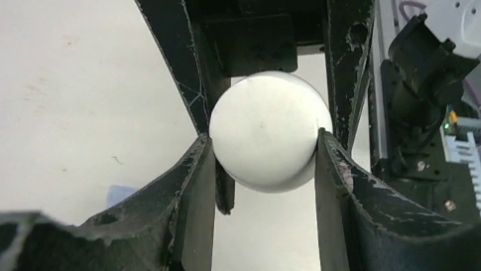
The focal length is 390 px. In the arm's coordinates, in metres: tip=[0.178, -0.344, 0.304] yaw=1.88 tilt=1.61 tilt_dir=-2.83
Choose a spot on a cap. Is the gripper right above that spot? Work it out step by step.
Cap: pixel (269, 130)
Where the gripper would land: (266, 139)
Offset right in the image ≈ 0.000 m
Offset up in the image ≈ -0.005 m, ignoring height (the point only appears above the landing spot because of the viewpoint)
Image right, in the arm's axes = (cos(yaw), sin(yaw)) = (cos(1.88), sin(1.88)) = (-0.304, 0.953)
Image up, in the arm's axes = (-sin(yaw), cos(yaw)) = (-0.953, -0.304)
Move = offset right × image right + offset up × image up = 0.000 × (-0.304, 0.953) + (-0.005) × (-0.953, -0.304) = (0.005, 0.002) m
Goal = tip + move = (0.178, -0.344) + (0.005, 0.002) = (0.183, -0.342) m
Distance to move = √(0.005² + 0.002²) = 0.005 m
Lined up (within 0.02 m)? 0.005 < 0.02, so yes
